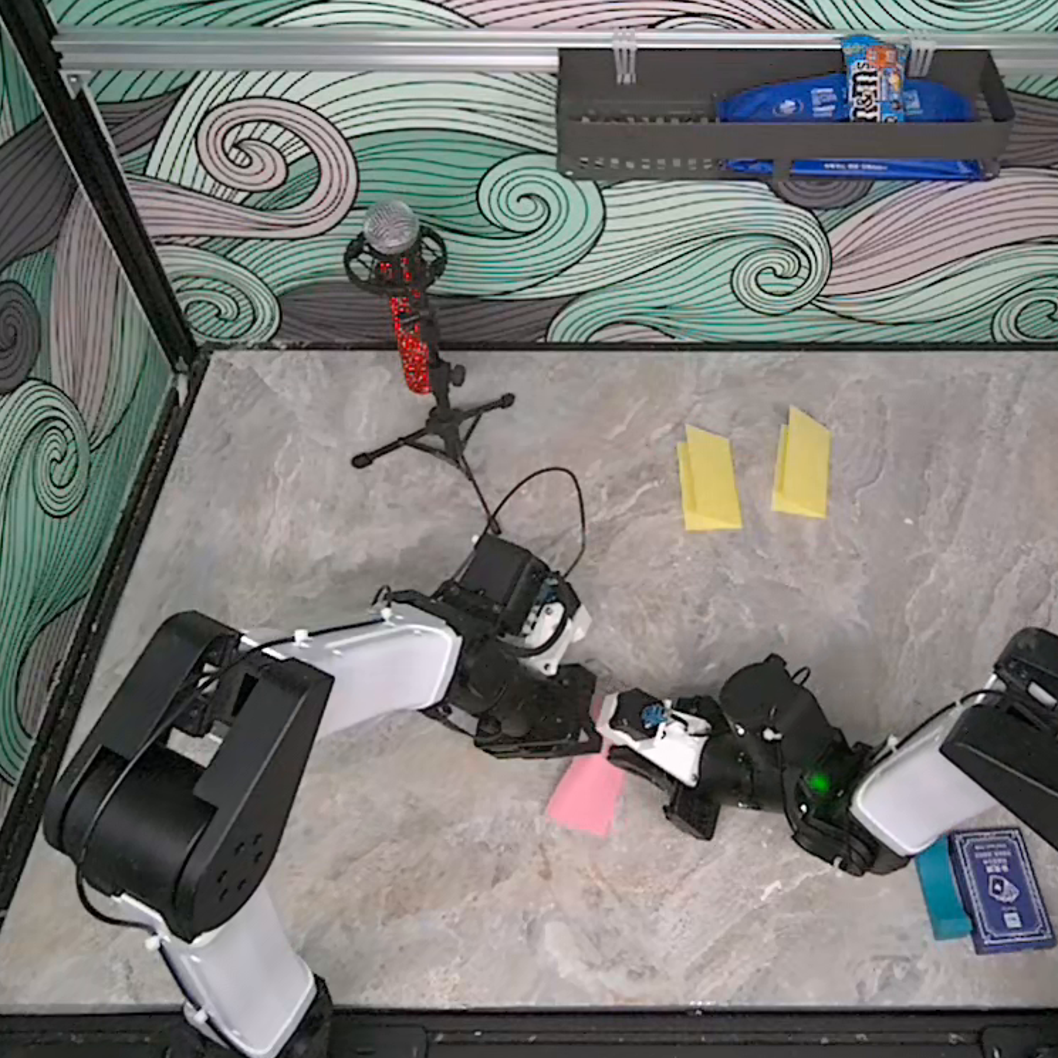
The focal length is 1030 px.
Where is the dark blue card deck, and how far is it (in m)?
(997, 879), 0.823 m
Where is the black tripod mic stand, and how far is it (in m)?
(408, 259), 0.979 m
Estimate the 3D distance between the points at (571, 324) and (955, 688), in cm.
60.5
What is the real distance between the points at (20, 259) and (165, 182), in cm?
19.4
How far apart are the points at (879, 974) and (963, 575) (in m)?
0.391
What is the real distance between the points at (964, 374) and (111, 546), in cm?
97.9
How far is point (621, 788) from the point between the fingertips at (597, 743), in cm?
4.7
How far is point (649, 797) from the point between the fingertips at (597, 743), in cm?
6.6
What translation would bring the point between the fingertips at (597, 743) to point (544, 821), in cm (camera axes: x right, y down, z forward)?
-4.3, 5.4, -4.1
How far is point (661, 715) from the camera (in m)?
0.776
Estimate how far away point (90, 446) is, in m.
1.086
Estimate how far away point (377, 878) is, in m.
0.846
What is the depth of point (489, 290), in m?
1.217
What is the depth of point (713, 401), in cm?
119.3
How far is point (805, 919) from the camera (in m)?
0.828
